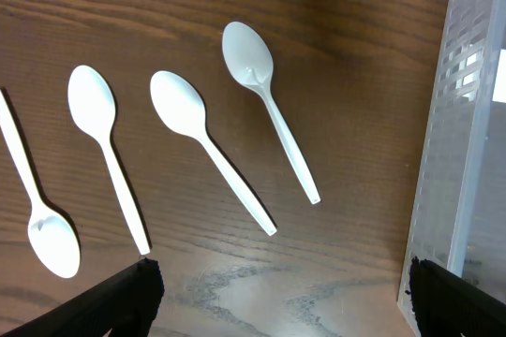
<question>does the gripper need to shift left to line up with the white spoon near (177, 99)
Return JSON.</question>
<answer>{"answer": true}</answer>
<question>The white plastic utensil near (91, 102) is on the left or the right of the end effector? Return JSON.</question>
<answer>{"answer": "left"}</answer>
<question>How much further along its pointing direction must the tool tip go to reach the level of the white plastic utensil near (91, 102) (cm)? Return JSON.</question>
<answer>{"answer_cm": 18.2}</answer>
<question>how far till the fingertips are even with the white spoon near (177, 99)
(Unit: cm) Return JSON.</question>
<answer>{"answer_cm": 18.4}</answer>
